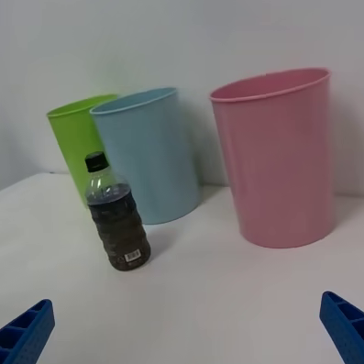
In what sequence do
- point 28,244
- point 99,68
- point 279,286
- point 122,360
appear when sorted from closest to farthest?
point 122,360 < point 279,286 < point 28,244 < point 99,68

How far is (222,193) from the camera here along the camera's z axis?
0.736m

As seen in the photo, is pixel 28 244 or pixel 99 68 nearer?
pixel 28 244

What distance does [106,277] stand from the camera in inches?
21.53

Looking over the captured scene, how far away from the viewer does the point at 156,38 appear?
2.302 feet

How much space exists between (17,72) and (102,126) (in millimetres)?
552

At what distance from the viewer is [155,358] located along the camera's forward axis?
380 millimetres

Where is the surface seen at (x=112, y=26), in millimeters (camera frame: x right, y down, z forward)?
(-142, -315, 753)

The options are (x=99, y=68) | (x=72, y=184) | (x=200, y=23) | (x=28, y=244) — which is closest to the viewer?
(x=200, y=23)

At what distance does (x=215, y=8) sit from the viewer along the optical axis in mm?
606

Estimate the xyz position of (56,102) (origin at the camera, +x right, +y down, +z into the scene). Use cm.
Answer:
(-33.6, -21.0, 98.1)

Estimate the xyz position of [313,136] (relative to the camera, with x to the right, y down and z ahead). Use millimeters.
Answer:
(163, -56, 449)

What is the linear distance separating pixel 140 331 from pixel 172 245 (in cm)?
18.5

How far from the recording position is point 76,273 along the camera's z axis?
582mm

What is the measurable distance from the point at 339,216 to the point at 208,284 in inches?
9.33

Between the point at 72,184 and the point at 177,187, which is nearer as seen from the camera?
the point at 177,187

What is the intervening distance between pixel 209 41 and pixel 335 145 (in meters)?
0.277

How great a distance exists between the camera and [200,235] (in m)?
0.598

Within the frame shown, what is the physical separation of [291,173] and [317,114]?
0.254ft

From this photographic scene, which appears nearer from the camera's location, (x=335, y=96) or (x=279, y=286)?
(x=279, y=286)

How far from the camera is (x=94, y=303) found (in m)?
0.496

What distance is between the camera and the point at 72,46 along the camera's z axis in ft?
2.773

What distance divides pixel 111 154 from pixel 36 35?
1.517 feet
